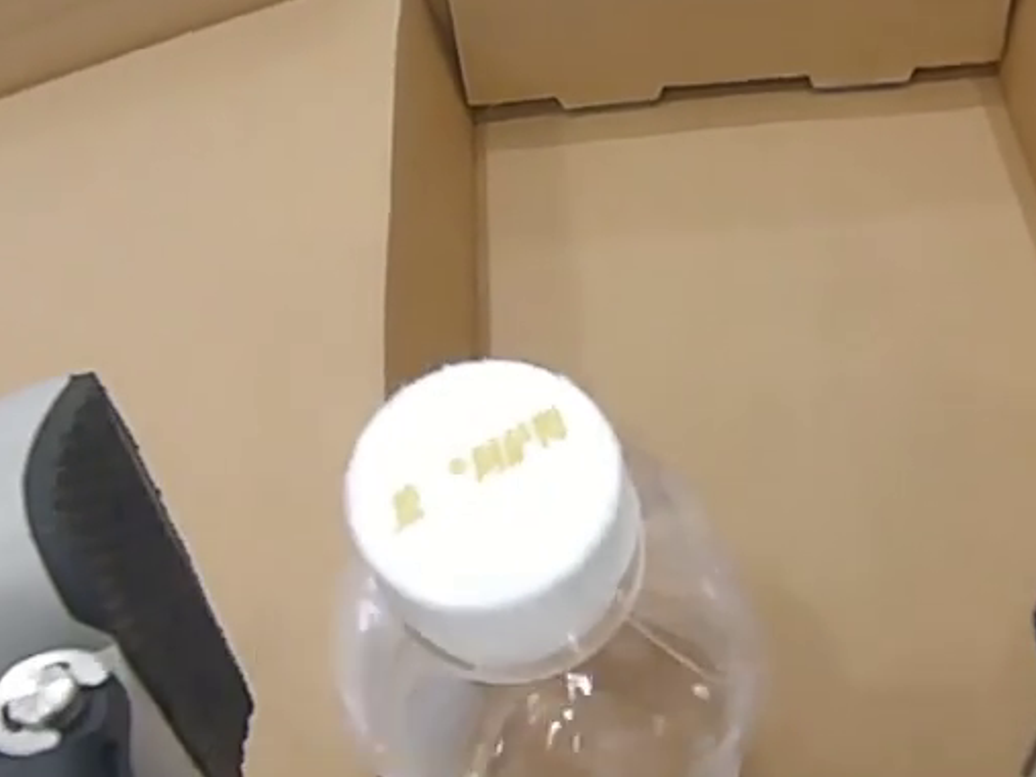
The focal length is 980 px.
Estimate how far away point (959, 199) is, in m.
0.346
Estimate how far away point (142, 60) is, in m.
0.339
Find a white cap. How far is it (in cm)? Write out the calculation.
Position in the image: (493, 510)
Endpoints: (411, 385), (580, 638)
Apparent size = √((580 − 411)² + (638 − 385)²) = 304 px
True size ≈ 3.2 cm
Distance = focal length × true size ÷ apparent size = 980 × 3.2 ÷ 304 = 10.3 cm
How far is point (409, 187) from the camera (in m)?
0.291
